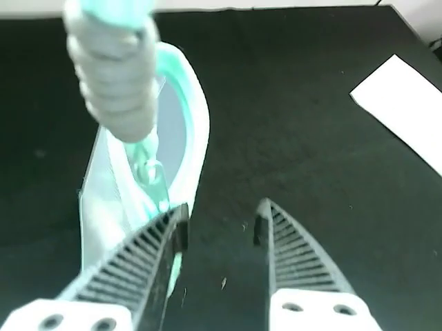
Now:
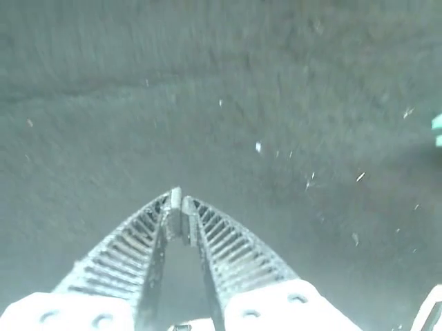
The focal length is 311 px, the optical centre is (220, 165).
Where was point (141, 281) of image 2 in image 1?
on the gripper
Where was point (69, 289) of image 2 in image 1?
on the gripper
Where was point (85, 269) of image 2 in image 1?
on the gripper
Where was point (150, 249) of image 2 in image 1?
on the gripper
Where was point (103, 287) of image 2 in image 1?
on the gripper
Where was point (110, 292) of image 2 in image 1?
on the gripper
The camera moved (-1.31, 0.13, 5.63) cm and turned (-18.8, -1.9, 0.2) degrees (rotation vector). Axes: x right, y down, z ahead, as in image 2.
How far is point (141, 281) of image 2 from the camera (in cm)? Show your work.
Same point in image 1: it moves with the camera, so can't triangulate
Depth ~ 8.8 cm
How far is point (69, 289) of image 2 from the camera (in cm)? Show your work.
Same point in image 1: it moves with the camera, so can't triangulate
Depth ~ 8.4 cm
